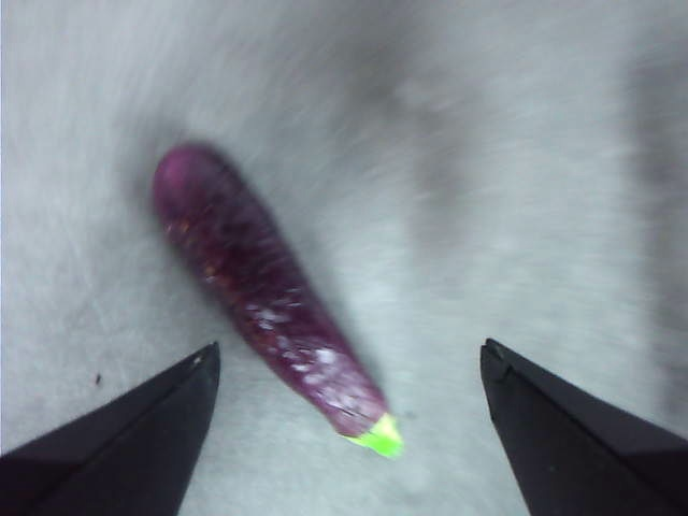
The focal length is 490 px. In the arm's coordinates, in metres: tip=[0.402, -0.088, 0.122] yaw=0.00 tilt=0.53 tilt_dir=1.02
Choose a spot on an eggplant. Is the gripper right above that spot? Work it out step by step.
Eggplant: at (226, 233)
Spot straight below the gripper: (293, 335)
Error right in the picture ≈ -0.030 m
Error up in the picture ≈ 0.045 m
Picture right, in the arm's axes = (cos(yaw), sin(yaw)) = (cos(0.00), sin(0.00)) = (1.000, 0.000)
Picture up, in the arm's axes = (-sin(yaw), cos(yaw)) = (0.000, 1.000)
Move = error right * picture right + error up * picture up = -0.030 * (1.000, 0.000) + 0.045 * (0.000, 1.000) = (-0.030, 0.045) m
Target = tip + move = (0.402, -0.088) + (-0.030, 0.045) = (0.372, -0.043) m
Distance to move = sqrt((-0.030)^2 + 0.045^2) = 0.054 m
Lined up (within 0.02 m)? 0.054 >= 0.02, so no
